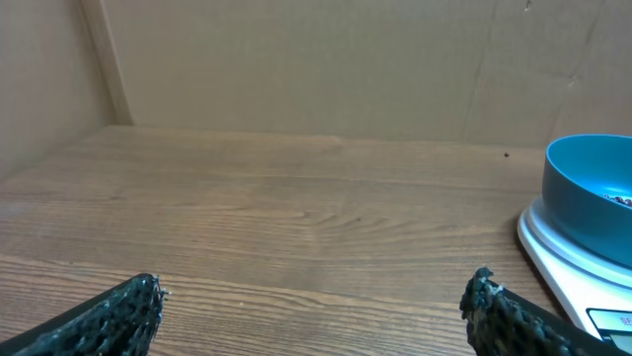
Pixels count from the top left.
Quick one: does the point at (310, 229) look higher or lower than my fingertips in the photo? higher
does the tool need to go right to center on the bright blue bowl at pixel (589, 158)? yep
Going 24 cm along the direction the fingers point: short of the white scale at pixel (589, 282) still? nope
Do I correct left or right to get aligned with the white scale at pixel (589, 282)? right
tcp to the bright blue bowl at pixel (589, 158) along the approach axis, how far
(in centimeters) 26.2 cm
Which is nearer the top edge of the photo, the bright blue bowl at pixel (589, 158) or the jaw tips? the bright blue bowl at pixel (589, 158)
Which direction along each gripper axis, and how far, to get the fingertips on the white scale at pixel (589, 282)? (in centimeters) 24.0 cm to the right, 13.3 cm down, 14.1 cm forward
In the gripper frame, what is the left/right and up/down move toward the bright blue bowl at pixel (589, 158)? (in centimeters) 30.7 cm to the right, 6.5 cm down
